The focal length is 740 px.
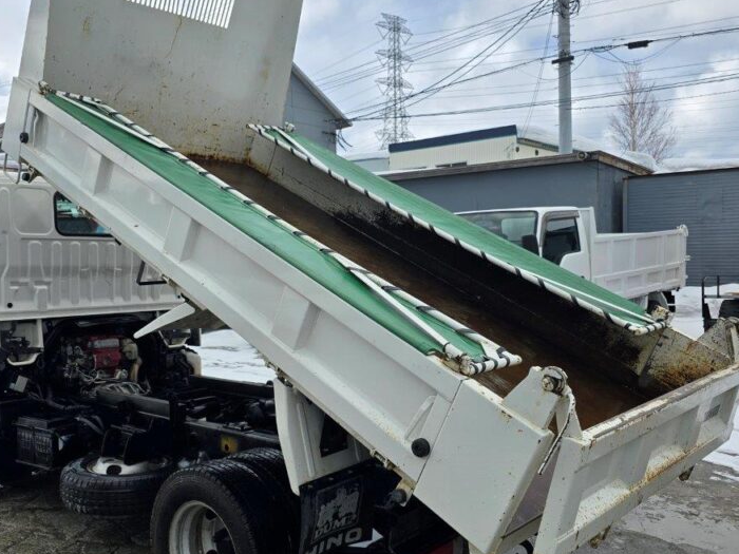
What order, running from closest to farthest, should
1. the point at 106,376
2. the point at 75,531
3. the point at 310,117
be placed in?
the point at 75,531
the point at 106,376
the point at 310,117

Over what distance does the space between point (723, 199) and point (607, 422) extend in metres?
19.0

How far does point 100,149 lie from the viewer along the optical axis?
3.53m

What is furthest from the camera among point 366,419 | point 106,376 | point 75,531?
point 106,376

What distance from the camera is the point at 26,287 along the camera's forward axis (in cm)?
494

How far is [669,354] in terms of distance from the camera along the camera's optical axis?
4.01m

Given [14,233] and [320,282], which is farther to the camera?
[14,233]

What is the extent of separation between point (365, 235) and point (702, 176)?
56.9ft

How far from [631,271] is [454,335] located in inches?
405

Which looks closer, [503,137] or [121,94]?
[121,94]

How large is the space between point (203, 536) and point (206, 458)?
0.58m

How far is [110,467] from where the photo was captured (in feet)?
13.4

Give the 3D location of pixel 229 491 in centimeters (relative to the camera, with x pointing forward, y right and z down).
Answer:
(316, -60, 92)

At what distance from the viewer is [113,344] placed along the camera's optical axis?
5.55 metres

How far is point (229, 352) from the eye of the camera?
442 inches

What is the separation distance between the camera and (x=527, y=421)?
91.8 inches

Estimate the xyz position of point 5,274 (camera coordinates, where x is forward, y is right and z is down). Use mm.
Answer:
(4841, -2452, -15)

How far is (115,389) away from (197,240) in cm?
201

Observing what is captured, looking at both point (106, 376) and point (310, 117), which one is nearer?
point (106, 376)

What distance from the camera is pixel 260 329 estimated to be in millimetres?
2991

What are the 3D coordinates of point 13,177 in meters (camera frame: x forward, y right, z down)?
(5.00, -2.48, -0.69)

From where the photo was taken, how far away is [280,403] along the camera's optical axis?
2978mm

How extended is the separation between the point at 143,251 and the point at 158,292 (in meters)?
2.46
